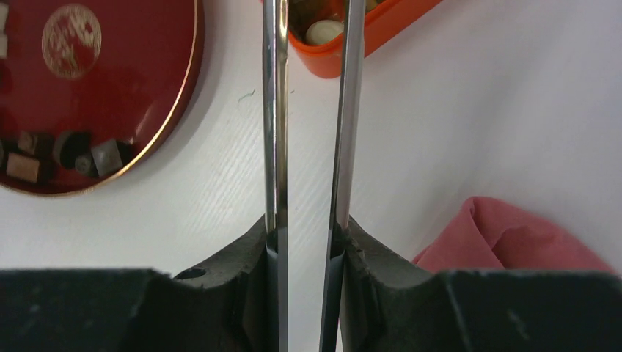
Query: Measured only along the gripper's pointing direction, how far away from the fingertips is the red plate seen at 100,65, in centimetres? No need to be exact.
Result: Roughly 19 centimetres ahead of the tips.
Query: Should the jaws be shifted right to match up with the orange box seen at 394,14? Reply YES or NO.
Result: YES.
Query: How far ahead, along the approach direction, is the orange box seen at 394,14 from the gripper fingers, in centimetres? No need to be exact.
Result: 14 centimetres along the approach axis.
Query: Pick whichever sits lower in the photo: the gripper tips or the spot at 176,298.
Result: In the photo, the spot at 176,298 appears lower than the gripper tips.
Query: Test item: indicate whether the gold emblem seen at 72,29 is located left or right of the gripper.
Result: Confirmed: left.
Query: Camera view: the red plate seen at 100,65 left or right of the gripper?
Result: Left, that's it.
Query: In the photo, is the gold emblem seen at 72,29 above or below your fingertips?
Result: The gold emblem seen at 72,29 appears above the fingertips in the photo.
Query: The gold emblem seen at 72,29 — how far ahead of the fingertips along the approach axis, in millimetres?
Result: Approximately 223 millimetres.
